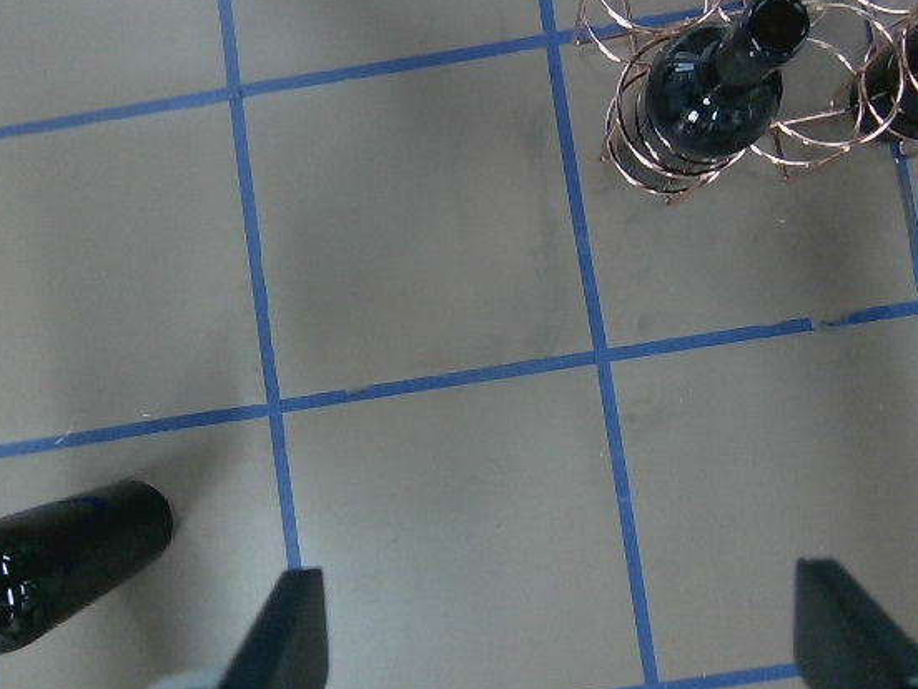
How far does the TCP still need to travel forward to reach the level of the bottle seen at <37, 563>? [inches] Just the number. 9.8
How far do the fingertips need to slide left or right to match up with the bottle seen at <37, 563>? [inches] 10.4 left
